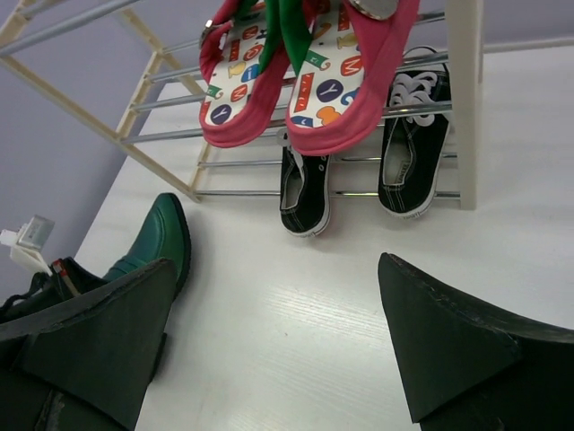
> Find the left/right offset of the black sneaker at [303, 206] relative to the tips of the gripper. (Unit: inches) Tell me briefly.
Best guess: 1.0 inches to the right.
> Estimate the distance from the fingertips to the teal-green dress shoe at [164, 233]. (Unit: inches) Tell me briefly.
approx 17.0 inches
